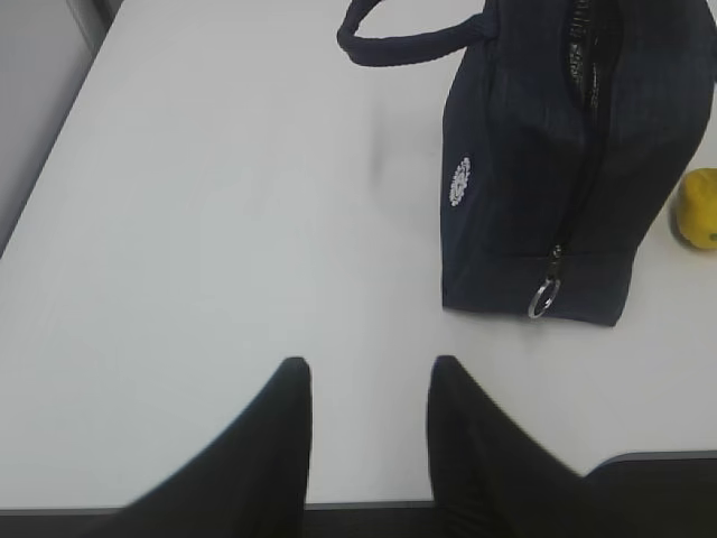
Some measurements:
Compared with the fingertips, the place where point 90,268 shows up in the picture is higher.
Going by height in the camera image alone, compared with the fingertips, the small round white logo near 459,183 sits higher.
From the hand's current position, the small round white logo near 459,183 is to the right.
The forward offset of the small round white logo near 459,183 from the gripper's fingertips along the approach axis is 0.29 metres.
